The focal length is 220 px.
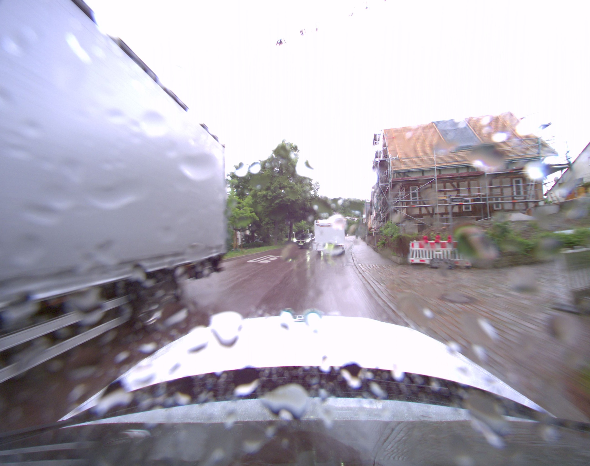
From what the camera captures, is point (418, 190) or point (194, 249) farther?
point (418, 190)

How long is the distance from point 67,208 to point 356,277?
7.24 metres

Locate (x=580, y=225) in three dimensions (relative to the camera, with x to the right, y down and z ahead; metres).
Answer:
(5.25, -0.11, 4.13)

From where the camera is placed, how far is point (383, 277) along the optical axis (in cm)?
767

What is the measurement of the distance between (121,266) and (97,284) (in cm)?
30

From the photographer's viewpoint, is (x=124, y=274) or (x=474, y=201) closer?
(x=124, y=274)

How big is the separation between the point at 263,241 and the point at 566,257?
32293mm

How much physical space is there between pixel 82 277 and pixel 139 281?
0.86 meters

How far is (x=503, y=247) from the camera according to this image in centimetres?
851

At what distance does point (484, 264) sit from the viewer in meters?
8.23

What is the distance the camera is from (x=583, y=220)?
412 cm

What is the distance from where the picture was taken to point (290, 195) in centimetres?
2346

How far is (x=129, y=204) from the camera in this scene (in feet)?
9.55

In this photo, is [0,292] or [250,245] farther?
[250,245]

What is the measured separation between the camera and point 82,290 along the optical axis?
2.36m

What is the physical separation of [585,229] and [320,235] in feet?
40.9

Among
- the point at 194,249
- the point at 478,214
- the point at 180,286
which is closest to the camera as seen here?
the point at 180,286

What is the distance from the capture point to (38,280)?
2.03 metres

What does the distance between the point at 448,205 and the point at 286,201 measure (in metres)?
14.2

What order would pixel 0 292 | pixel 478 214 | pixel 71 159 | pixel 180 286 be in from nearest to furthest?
pixel 0 292 → pixel 71 159 → pixel 180 286 → pixel 478 214

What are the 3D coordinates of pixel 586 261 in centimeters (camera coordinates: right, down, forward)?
(565, 57, 435)

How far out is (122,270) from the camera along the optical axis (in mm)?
2562

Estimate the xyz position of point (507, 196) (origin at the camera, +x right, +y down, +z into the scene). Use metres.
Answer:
(15.01, -2.49, 15.91)
